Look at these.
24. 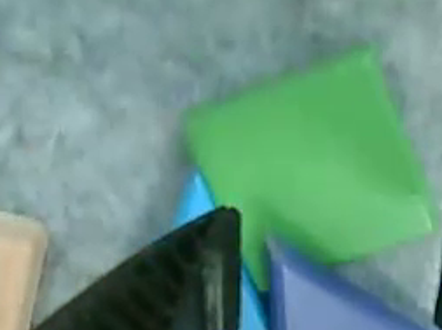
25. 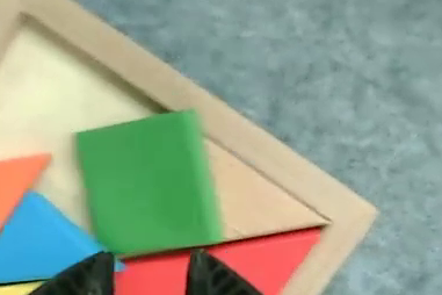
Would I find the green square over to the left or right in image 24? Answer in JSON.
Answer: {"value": "right"}
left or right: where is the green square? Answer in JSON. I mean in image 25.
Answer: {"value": "left"}
